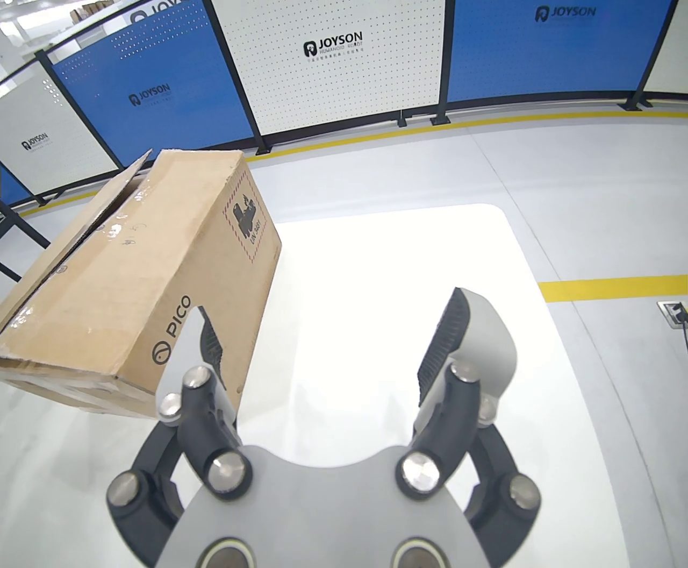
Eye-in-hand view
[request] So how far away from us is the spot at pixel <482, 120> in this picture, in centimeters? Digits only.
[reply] 194.8
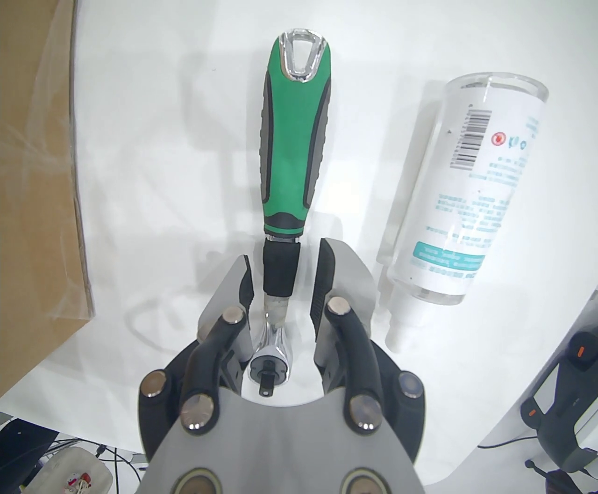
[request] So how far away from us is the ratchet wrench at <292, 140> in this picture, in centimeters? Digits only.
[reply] 9.7
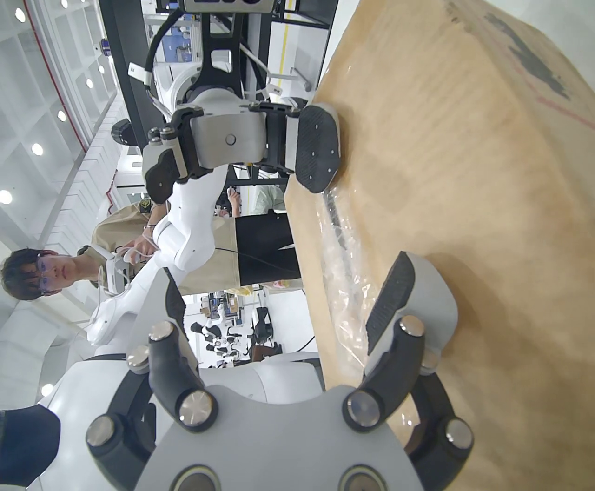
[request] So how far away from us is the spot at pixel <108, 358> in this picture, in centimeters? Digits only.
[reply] 41.3
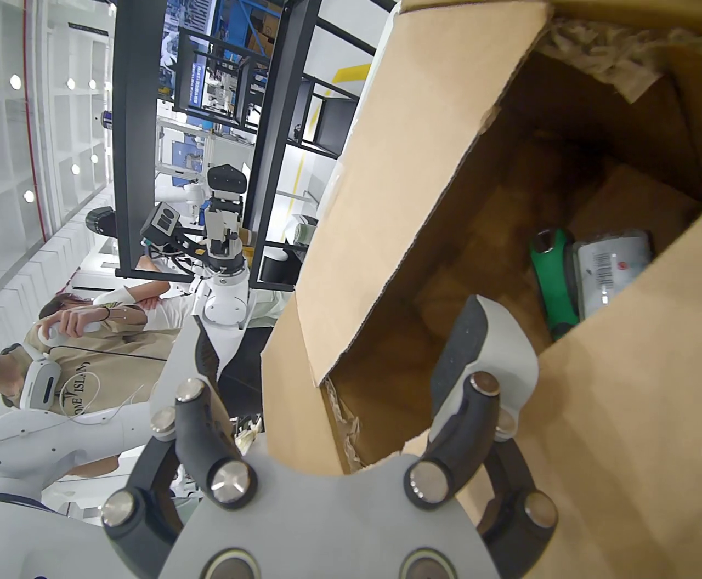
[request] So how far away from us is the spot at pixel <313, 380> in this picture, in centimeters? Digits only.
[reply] 21.1
